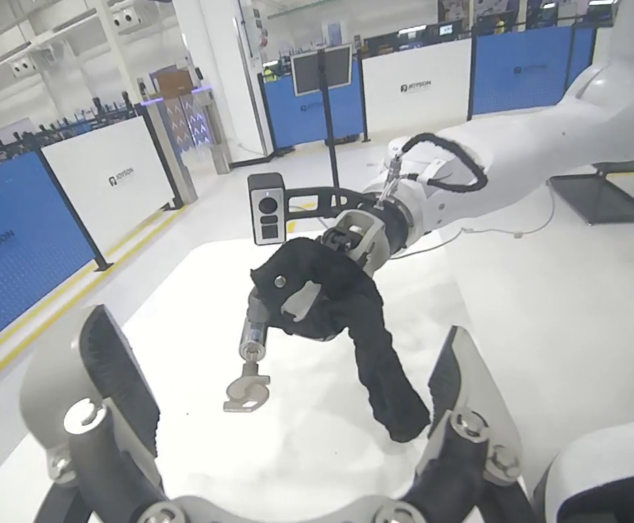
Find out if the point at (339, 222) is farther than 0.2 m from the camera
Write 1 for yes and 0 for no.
1
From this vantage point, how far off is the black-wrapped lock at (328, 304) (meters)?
Somewhere near 0.23 m.
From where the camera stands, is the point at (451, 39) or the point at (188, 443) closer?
The point at (188, 443) is closer to the camera.
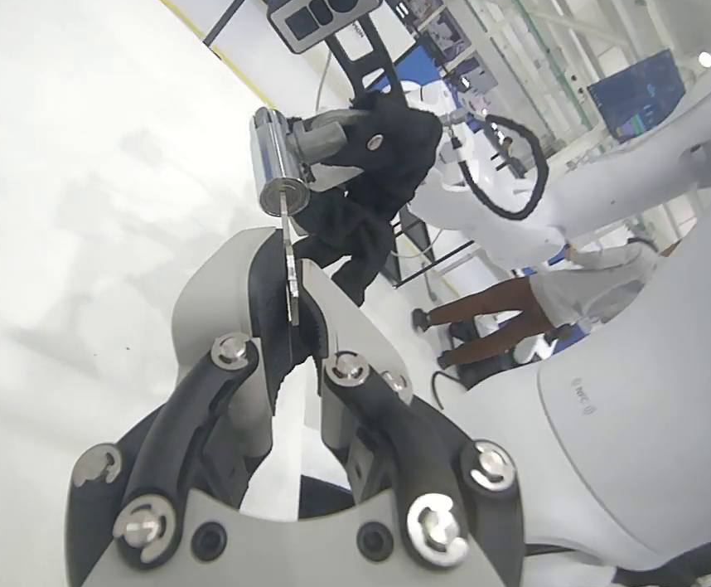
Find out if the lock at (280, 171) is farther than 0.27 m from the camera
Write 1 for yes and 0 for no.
0
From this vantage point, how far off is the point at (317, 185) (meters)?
Somewhere near 0.17 m.
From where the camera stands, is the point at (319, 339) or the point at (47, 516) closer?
The point at (319, 339) is closer to the camera.
